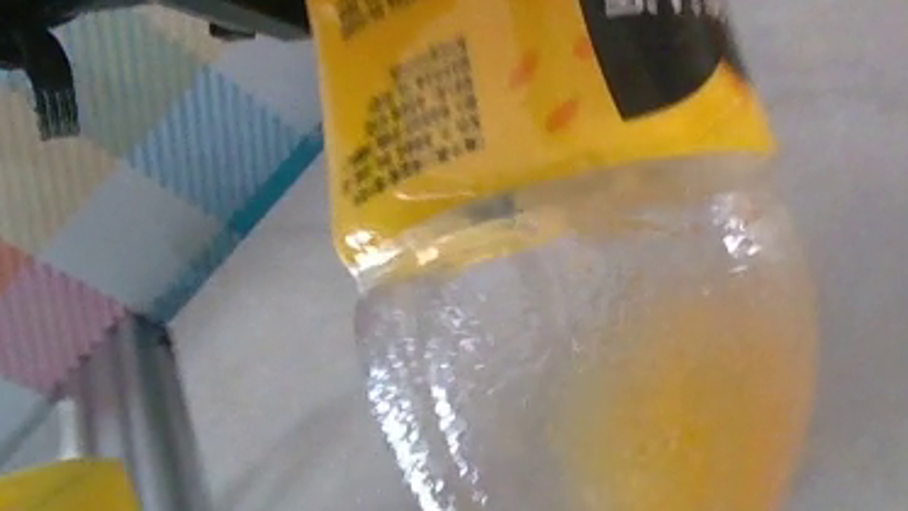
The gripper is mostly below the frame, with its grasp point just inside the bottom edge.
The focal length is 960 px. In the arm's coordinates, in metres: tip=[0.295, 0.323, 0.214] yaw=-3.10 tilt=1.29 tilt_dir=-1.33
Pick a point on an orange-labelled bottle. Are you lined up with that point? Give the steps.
Orange-labelled bottle: pixel (539, 45)
Spot straight below the gripper: below the image
Offset right in the image ≈ 0.002 m
Offset up in the image ≈ 0.051 m
Image right, in the arm's axes = (cos(yaw), sin(yaw)) = (cos(-3.10), sin(-3.10)) = (-0.999, -0.042)
Image up, in the arm's axes = (-sin(yaw), cos(yaw)) = (0.042, -0.999)
Move = offset right × image right + offset up × image up = 0.002 × (-0.999, -0.042) + 0.051 × (0.042, -0.999) = (0.000, -0.051) m
Target = tip + move = (0.295, 0.323) + (0.000, -0.051) = (0.295, 0.272) m
Distance to move = √(0.000² + (-0.051)²) = 0.051 m
Lined up (within 0.02 m)? 0.051 ≥ 0.02, so no
